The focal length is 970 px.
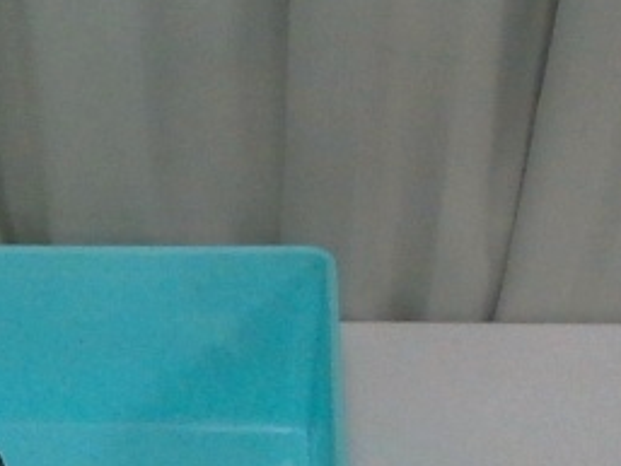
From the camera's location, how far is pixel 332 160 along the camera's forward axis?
1.674 feet

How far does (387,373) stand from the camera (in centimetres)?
53.8

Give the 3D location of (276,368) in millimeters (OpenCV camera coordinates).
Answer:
(-17, 67, 474)

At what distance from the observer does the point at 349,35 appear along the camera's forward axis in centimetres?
47.0

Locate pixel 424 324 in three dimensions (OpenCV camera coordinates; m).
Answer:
(0.068, 0.055, 0.581)

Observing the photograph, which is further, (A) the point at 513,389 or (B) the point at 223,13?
(A) the point at 513,389

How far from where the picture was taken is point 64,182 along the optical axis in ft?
1.668

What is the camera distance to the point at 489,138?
509mm

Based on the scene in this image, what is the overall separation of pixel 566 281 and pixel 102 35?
0.296 metres

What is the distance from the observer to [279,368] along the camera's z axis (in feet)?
1.556

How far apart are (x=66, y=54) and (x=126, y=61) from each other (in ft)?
0.096

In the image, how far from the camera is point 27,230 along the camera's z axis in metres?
0.539

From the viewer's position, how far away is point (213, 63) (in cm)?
48.2

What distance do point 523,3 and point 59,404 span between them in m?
0.303

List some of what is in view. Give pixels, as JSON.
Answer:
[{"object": "turquoise bin", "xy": [80, 341]}]

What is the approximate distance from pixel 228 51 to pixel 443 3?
4.21 inches
